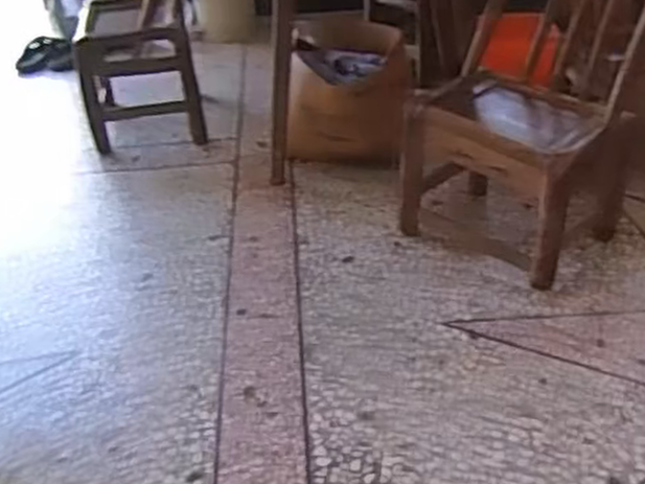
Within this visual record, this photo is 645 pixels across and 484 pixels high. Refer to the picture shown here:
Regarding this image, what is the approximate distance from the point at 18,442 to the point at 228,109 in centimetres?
133.4

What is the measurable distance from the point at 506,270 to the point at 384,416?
19.58 inches

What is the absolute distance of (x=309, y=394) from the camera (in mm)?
1344

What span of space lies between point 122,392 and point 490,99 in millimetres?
956

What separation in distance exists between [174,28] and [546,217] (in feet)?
4.36

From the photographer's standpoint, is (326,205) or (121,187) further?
(121,187)

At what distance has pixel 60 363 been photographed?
150.0 cm

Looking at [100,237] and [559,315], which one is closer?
[559,315]

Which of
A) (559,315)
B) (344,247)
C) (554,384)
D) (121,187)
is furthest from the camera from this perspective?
(121,187)

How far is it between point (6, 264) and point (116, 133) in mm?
793

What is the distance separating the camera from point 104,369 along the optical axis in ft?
4.84

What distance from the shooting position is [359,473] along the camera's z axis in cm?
118.7

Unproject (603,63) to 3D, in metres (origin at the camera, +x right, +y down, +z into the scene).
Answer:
(0.596, -0.378, 1.672)

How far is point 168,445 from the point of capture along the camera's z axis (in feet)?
4.19

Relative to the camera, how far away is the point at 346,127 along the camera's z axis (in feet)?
6.45

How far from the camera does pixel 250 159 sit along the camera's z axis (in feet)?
7.13

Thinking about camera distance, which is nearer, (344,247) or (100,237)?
(344,247)

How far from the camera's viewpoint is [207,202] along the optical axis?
2.02 metres

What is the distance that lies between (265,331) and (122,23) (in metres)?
1.24

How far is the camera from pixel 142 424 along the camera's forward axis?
1330mm

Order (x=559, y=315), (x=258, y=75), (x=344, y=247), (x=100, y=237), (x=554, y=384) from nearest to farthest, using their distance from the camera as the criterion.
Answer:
(x=554, y=384) → (x=559, y=315) → (x=344, y=247) → (x=100, y=237) → (x=258, y=75)

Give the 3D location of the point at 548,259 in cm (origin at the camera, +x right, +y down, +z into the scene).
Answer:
(42.5, 3.4, 147.3)

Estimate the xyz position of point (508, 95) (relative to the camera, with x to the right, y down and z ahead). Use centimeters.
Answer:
(40.0, -31.2, 170.5)
